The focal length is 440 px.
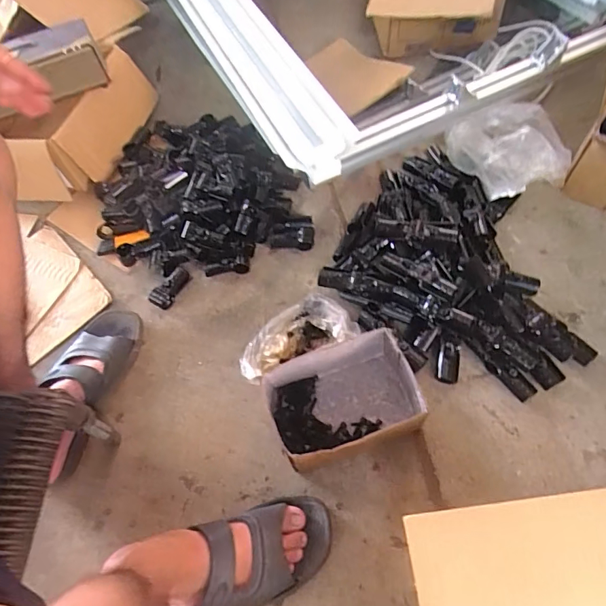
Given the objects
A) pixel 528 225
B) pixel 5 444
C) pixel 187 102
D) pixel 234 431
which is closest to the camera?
pixel 5 444

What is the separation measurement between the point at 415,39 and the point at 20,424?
1.159 metres

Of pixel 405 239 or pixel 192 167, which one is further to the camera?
pixel 192 167

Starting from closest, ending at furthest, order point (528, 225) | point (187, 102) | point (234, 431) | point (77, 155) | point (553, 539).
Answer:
point (553, 539) → point (234, 431) → point (528, 225) → point (77, 155) → point (187, 102)

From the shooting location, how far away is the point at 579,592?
42.2cm

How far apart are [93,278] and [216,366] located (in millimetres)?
334

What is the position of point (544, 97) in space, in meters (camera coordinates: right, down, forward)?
(0.528, -0.449, 0.960)

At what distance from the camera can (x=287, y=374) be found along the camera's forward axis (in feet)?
2.132

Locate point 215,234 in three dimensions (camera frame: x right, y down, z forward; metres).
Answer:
(-0.161, -0.127, 0.810)

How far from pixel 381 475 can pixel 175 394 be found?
34.6 cm

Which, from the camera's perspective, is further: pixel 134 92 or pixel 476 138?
pixel 134 92

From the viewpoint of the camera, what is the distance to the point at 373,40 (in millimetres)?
1237

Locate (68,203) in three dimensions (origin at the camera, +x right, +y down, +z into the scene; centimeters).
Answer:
(-52.5, -22.3, 98.4)

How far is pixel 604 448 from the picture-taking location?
62.0 centimetres

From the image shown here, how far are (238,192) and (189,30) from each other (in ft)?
2.082

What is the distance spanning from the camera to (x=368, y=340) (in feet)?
2.087

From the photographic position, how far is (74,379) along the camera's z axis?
2.211 ft

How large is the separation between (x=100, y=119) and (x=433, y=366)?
3.570ft

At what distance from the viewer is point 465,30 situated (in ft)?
3.436

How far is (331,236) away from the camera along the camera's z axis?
0.826 metres

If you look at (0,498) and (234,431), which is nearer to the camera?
(0,498)

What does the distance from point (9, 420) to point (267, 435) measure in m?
0.333

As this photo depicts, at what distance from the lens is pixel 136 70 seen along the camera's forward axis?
3.934 feet
